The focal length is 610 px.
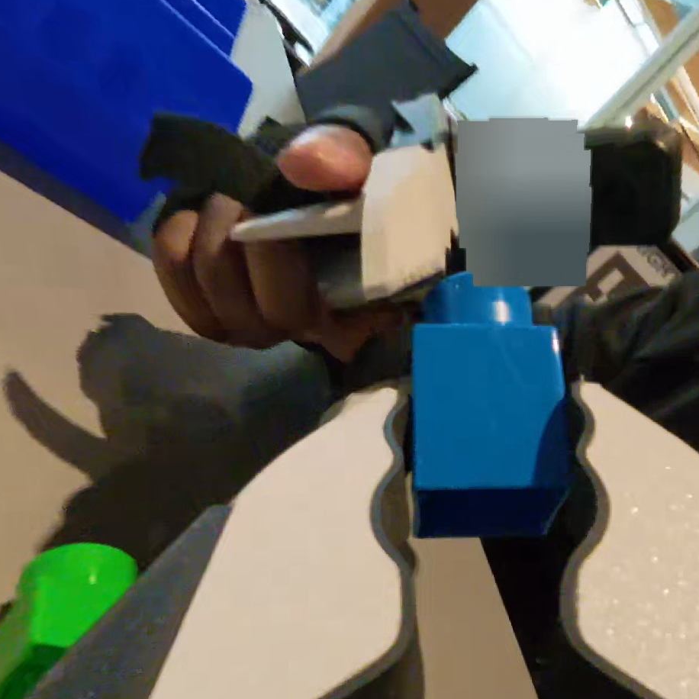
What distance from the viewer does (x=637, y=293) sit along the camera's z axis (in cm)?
45.8

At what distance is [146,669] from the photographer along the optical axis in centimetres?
7.1

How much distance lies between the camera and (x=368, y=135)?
0.197 metres

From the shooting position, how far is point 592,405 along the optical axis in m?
0.110

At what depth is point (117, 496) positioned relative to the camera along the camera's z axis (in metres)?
0.226

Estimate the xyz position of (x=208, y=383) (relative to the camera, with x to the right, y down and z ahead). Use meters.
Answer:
(-0.061, 0.019, 0.312)

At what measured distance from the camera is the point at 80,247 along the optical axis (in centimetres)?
32.9

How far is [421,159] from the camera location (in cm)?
16.9

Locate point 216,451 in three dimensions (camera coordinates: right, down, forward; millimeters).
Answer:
(-53, 46, 277)

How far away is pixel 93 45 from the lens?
323 mm

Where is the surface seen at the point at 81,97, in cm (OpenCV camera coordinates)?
(-11.3, -10.8, 33.7)

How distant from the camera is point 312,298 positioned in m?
0.239
